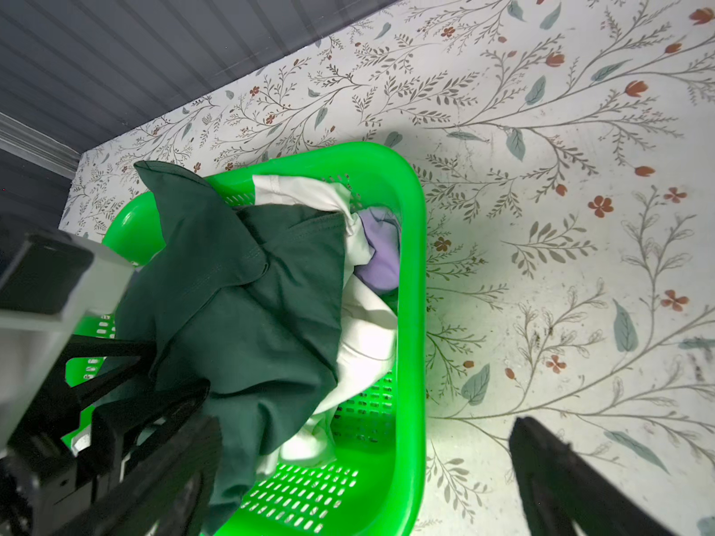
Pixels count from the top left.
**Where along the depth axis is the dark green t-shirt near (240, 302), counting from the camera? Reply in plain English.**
It's roughly 9.2 in from the lens.

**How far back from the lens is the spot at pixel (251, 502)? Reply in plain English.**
I'd say 9.0 in.

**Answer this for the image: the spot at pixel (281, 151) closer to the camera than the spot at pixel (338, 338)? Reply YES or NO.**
NO

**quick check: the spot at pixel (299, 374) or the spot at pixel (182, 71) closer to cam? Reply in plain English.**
The spot at pixel (299, 374) is the nearer one.

